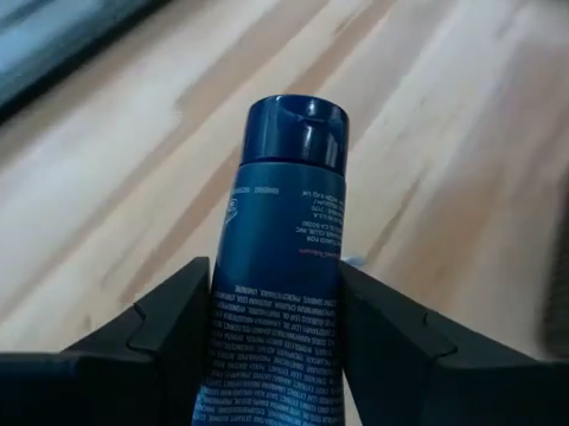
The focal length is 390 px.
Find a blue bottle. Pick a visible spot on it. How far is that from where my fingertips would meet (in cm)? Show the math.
Where the fingertips would meet: at (267, 283), depth ~ 11.0 cm
Blue bottle: at (273, 383), depth ~ 8.4 cm
Ahead = object depth - fingertip depth = 8.4 - 11.0 = -2.6 cm
Right of the fingertips ~ -0.1 cm
Down from the fingertips ~ 1.8 cm
Total distance = sqrt(ahead**2 + right**2 + down**2) = sqrt((-2.6)**2 + (-0.1)**2 + 1.8**2) = 3.2 cm
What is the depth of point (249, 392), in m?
0.085
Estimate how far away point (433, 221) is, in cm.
22.5
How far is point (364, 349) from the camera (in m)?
0.079
